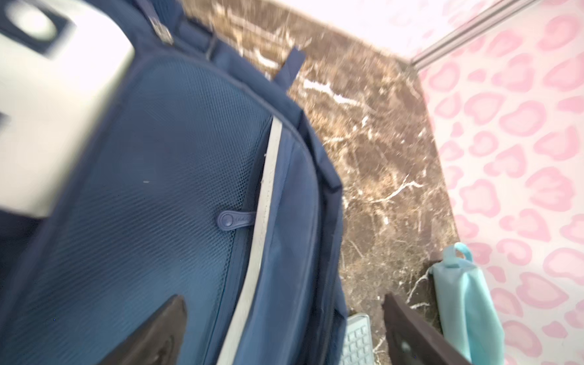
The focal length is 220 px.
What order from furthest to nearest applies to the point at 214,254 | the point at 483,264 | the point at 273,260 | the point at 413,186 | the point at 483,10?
the point at 483,264
the point at 483,10
the point at 413,186
the point at 273,260
the point at 214,254

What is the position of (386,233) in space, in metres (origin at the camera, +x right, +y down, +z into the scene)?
(0.164, 0.083, 0.393)

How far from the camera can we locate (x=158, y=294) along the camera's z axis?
125mm

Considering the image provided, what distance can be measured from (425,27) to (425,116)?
192 millimetres

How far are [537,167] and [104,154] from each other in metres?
0.75

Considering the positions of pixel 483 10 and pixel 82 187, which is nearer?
pixel 82 187

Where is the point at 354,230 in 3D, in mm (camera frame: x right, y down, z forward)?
(95, 69, 346)

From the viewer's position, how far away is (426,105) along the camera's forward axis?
0.66m

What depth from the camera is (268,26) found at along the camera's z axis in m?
0.32

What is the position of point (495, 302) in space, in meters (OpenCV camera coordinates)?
(0.511, 0.282, 0.579)

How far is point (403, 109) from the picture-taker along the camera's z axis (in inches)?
20.52

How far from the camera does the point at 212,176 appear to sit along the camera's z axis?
15.5 cm

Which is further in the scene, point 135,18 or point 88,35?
point 135,18

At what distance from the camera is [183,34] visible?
18.1 centimetres

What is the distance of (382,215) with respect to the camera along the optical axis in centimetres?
39.5

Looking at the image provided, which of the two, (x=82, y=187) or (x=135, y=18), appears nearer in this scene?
(x=82, y=187)

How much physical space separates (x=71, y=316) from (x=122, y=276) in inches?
0.92

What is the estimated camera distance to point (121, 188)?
121mm

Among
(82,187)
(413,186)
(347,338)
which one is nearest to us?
(82,187)

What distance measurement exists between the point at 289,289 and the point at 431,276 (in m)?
0.41

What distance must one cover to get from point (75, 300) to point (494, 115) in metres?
0.77

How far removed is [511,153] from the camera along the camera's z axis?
53.7 cm

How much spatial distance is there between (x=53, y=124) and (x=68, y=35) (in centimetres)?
5.2
